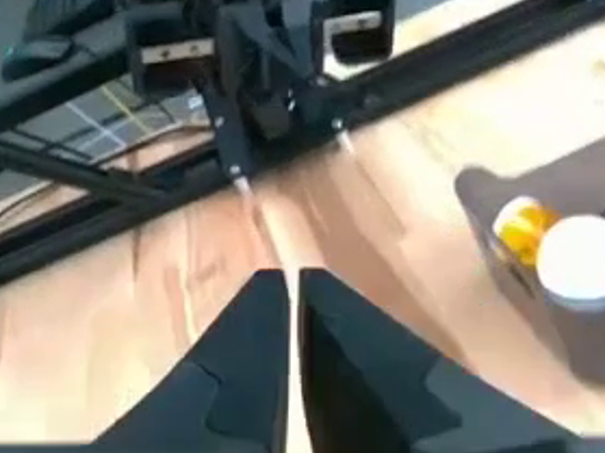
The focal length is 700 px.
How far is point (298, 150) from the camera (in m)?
0.695
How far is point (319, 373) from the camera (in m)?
0.085
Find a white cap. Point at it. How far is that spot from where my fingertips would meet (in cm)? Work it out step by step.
Where the fingertips would meet: at (302, 294), depth: about 10.9 cm
White cap: at (588, 259), depth: about 34.8 cm
Forward = object depth - fingertip depth = 34.8 - 10.9 = 23.9 cm
Right of the fingertips: about 16.6 cm
Down from the fingertips: about 2.4 cm
Straight-line distance = sqrt(forward^2 + right^2 + down^2) = sqrt(23.9^2 + 16.6^2 + 2.4^2) = 29.2 cm
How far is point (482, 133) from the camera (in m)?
0.615
